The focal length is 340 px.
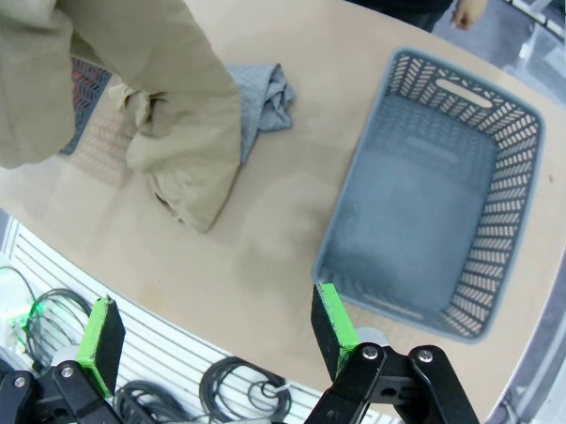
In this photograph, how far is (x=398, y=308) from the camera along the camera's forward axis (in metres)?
0.388

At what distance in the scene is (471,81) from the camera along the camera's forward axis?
1.161ft

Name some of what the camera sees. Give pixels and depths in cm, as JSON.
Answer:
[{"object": "grey garment", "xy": [263, 100], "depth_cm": 45.6}]

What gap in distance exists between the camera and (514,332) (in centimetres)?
42.7

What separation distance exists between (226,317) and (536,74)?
1698 millimetres

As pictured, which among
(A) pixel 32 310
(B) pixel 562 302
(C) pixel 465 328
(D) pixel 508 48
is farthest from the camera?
(D) pixel 508 48

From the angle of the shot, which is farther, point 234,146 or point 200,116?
point 234,146

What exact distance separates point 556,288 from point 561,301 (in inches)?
3.23

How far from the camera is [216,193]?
0.458 m

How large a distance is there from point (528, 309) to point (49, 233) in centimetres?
83.2

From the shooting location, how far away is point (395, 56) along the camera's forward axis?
35.8 centimetres

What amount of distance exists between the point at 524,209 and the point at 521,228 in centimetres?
2.3

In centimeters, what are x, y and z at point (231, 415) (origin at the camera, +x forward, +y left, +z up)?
(60.8, 10.6, -41.4)

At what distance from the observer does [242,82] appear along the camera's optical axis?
0.461m

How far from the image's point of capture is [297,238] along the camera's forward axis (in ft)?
1.572

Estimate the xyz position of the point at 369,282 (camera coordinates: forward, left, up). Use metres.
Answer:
(0.458, -0.120, -0.098)

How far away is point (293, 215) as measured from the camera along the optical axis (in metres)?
0.481

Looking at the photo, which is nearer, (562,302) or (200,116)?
(200,116)
